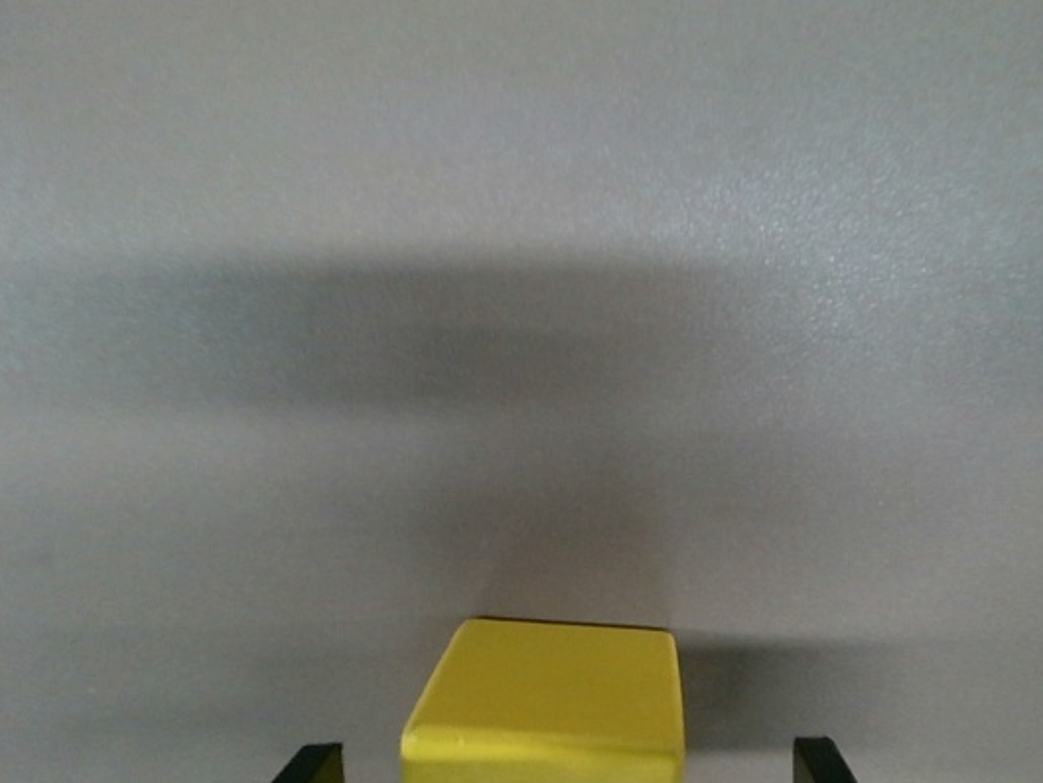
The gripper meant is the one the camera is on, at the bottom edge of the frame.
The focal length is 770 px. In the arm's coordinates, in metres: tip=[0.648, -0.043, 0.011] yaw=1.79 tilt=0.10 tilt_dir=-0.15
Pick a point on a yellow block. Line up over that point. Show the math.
Yellow block: at (547, 780)
Where the gripper would land: (569, 754)
Offset right in the image ≈ -0.001 m
Offset up in the image ≈ 0.015 m (measured in the arm's xy plane; from this camera angle, the point appears below the landing spot)
Image right, in the arm's axes = (cos(yaw), sin(yaw)) = (cos(1.79), sin(1.79)) = (-0.217, 0.976)
Image up, in the arm's axes = (-sin(yaw), cos(yaw)) = (-0.976, -0.217)
Move = offset right × image right + offset up × image up = -0.001 × (-0.217, 0.976) + 0.015 × (-0.976, -0.217) = (-0.014, -0.004) m
Goal = tip + move = (0.648, -0.043) + (-0.014, -0.004) = (0.634, -0.047) m
Length of the move = √((-0.014)² + (-0.004)²) = 0.015 m
Lined up already (within 0.02 m)? 0.015 < 0.02, so yes
